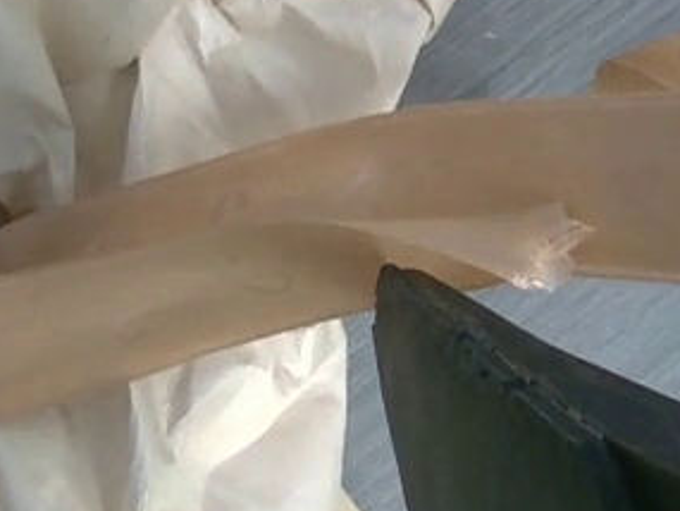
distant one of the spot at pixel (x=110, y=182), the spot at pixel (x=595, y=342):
the spot at pixel (x=595, y=342)
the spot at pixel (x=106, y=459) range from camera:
17.3 centimetres
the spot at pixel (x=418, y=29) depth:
17.4 centimetres
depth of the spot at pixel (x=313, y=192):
14.9 centimetres
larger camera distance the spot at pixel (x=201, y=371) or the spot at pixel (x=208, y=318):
the spot at pixel (x=201, y=371)
